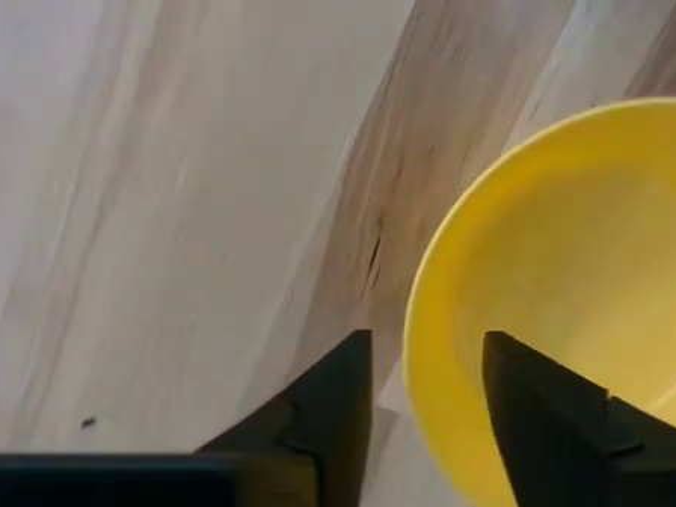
Sideways, where's the yellow bowl seen at <646, 243> compared to the fingertips?
=> Right 3.0 in.
How much does the wrist need to advance for the fingertips to be even with the yellow bowl seen at <646, 243>?
=> About 2.3 in.
My hand camera: how far up or down to the yellow bowl seen at <646, 243> from my aim?
=> Up 0.4 in.
